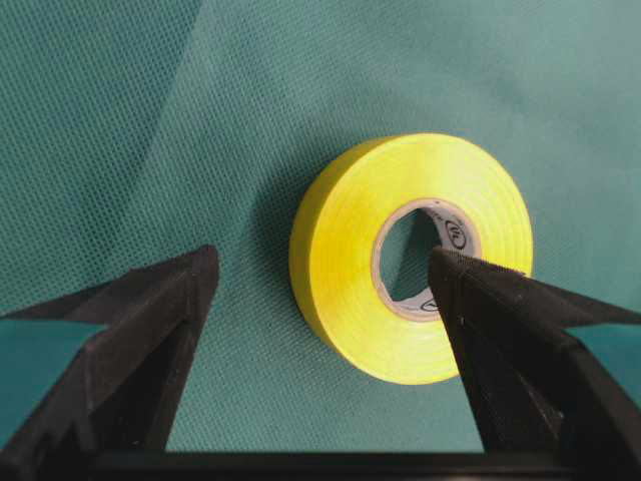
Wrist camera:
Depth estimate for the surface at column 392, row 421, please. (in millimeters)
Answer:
210 mm
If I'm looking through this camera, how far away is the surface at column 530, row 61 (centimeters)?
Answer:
21.5 cm
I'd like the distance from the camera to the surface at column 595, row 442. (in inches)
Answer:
3.3 in
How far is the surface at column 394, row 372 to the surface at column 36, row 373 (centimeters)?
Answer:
11.5 cm
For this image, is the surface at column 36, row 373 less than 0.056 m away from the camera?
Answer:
No
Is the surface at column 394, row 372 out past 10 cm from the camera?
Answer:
Yes
